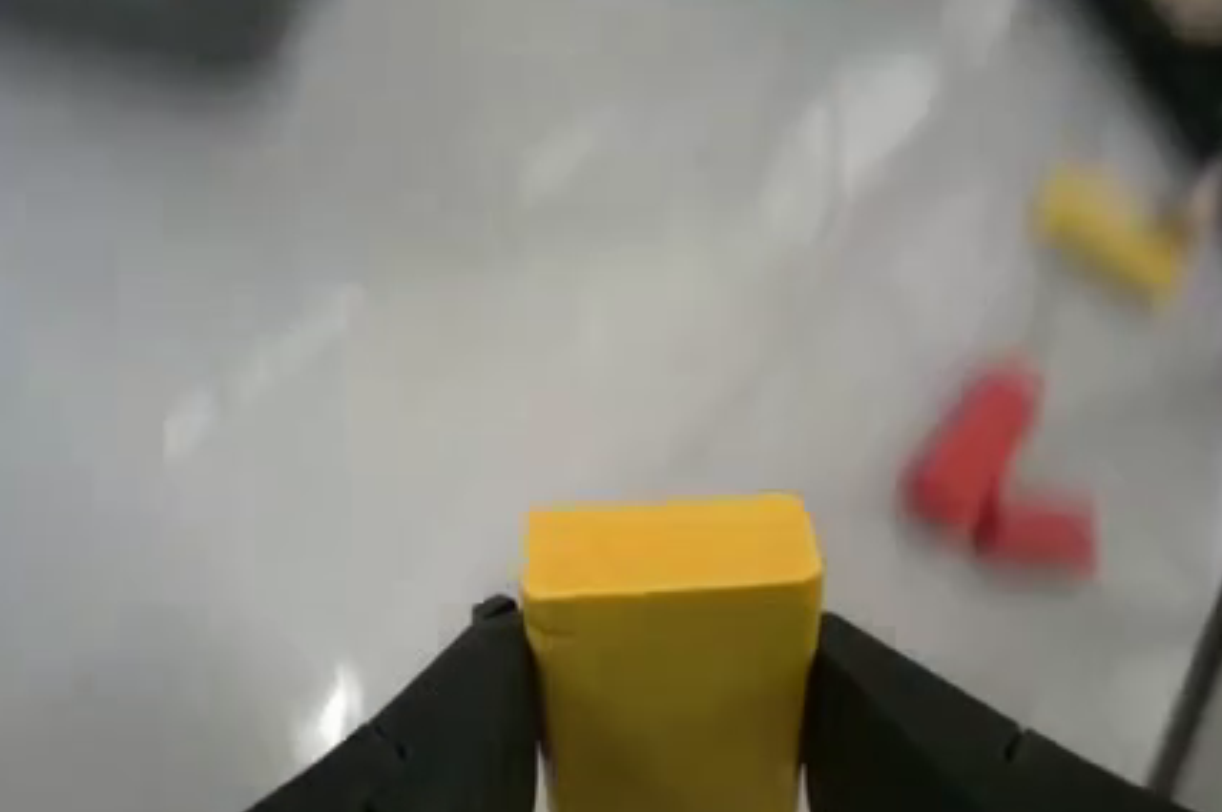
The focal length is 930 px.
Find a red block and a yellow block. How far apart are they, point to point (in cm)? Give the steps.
Red block: pixel (960, 467), depth ≈ 38.3 cm
Yellow block: pixel (673, 590), depth ≈ 8.5 cm
Difference across the image ≈ 14.9 cm
Depth difference = 38.3 - 8.5 = 29.8 cm
Straight-line distance = √(difference across the image² + depth difference²) = √(14.9² + 29.8²) = 33.3 cm
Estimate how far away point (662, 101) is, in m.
0.375
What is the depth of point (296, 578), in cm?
26.4
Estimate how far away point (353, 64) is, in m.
0.313
